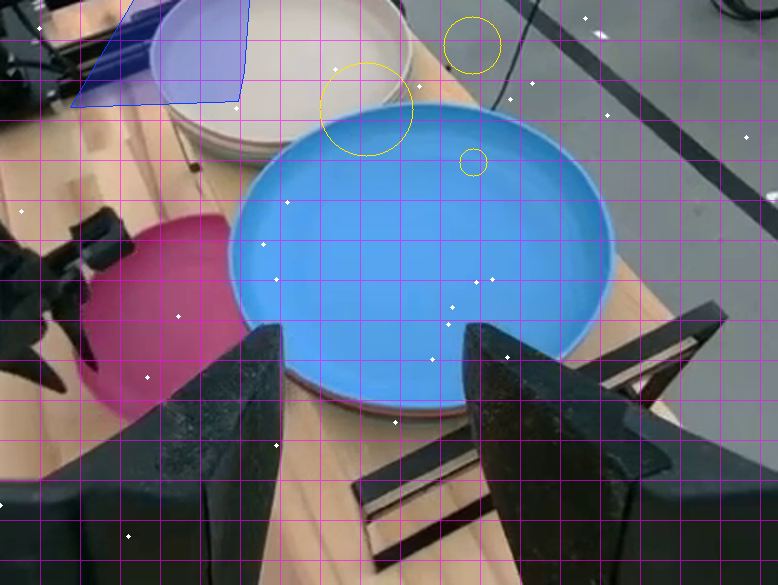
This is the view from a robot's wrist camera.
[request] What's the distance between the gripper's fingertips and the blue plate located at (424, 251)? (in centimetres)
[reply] 25.4 cm
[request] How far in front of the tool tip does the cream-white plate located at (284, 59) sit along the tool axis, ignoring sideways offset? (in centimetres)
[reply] 42.7 cm
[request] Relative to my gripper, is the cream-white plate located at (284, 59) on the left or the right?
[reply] left
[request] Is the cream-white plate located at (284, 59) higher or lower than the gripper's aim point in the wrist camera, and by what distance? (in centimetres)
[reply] 1.1 cm up
